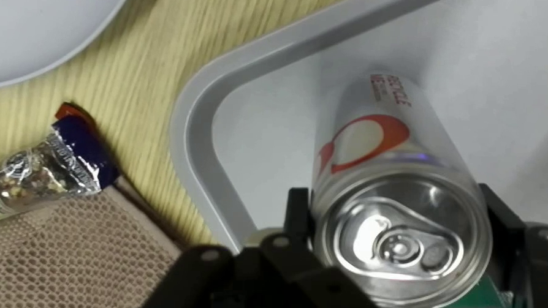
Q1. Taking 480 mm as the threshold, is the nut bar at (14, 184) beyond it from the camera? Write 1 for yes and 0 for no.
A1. 0

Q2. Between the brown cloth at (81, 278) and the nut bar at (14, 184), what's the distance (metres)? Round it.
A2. Roughly 0.07 m in a straight line.

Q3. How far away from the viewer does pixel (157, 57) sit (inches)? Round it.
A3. About 10 in from the camera.

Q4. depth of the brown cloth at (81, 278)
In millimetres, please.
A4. It's 295 mm away.

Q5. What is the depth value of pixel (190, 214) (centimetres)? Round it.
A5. It's 29 cm away.

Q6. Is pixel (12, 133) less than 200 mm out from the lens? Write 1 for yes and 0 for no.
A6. 0

